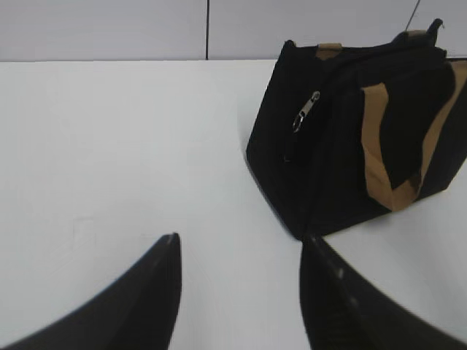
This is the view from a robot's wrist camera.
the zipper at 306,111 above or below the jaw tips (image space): above
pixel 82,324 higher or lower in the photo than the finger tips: lower
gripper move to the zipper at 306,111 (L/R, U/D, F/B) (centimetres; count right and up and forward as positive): (6.2, 0.2, 22.9)
